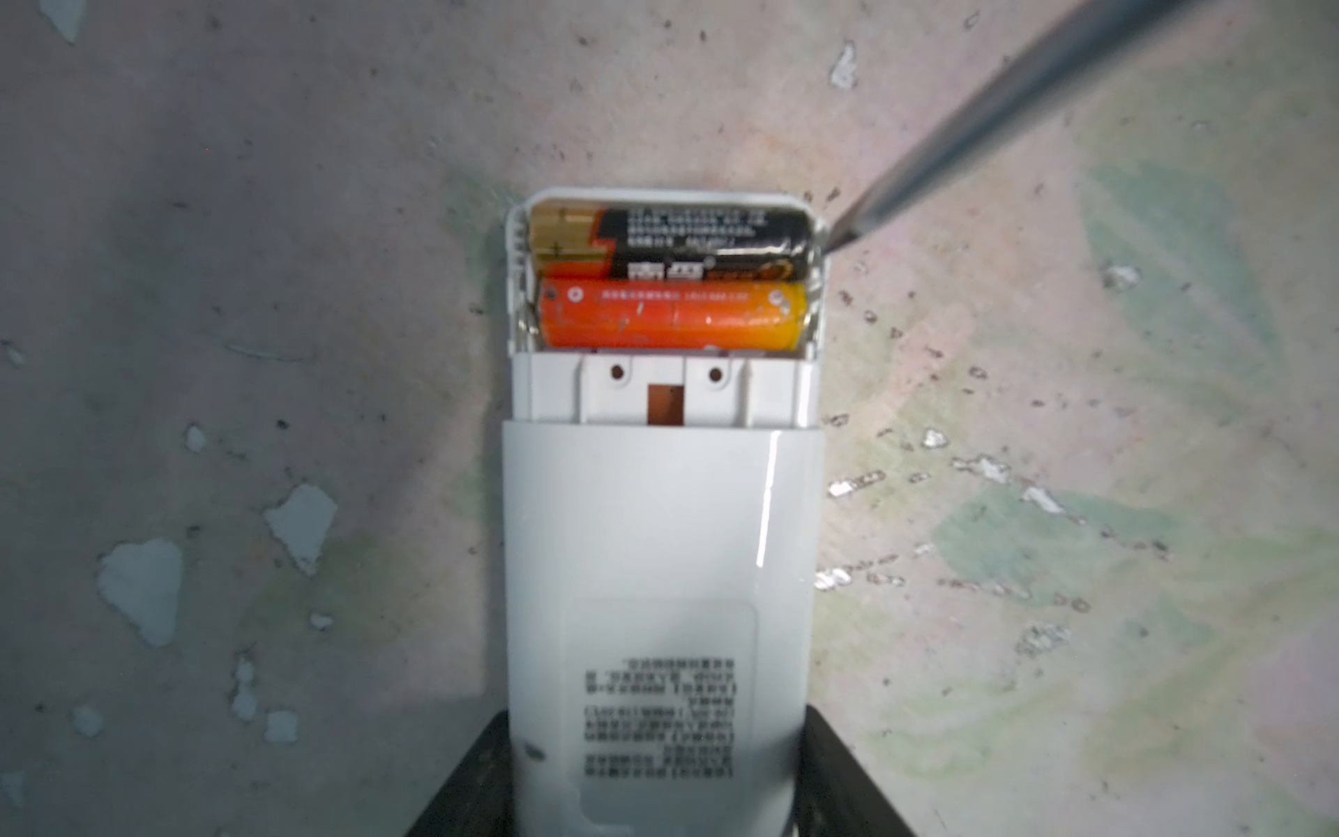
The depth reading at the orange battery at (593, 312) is 3 in.
